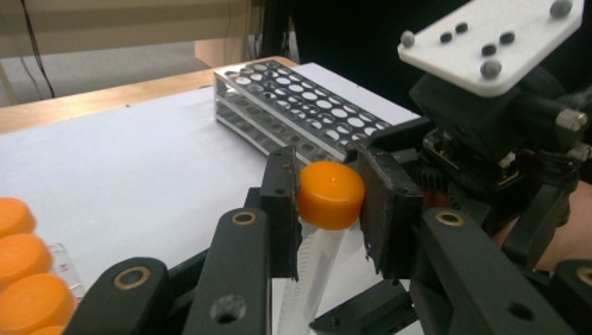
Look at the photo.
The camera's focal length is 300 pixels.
Checking: how far is point (198,218) from my camera right now in cm?
=> roughly 28.9 centimetres
distance from camera to point (545,102) in cm?
=> roughly 10.8 centimetres
I'd like the distance from the camera to point (376,141). (Unit: cm)
=> roughly 17.5 centimetres
